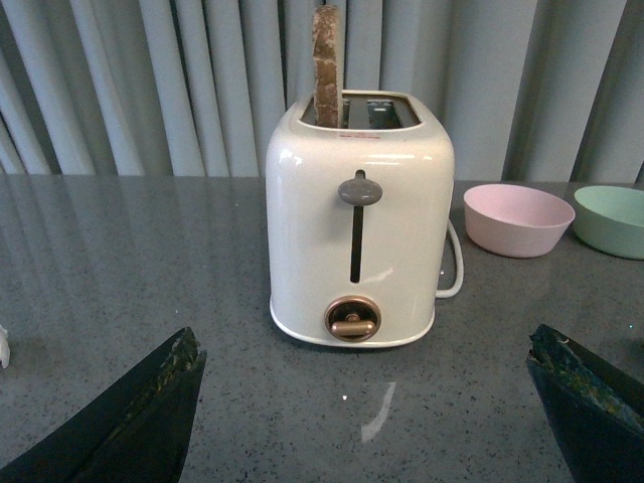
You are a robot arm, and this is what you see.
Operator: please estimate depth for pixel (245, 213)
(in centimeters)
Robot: around 53.4 centimeters
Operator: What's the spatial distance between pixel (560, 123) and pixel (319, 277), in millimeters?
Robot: around 532 millimeters
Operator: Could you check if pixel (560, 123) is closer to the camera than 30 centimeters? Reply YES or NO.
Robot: NO
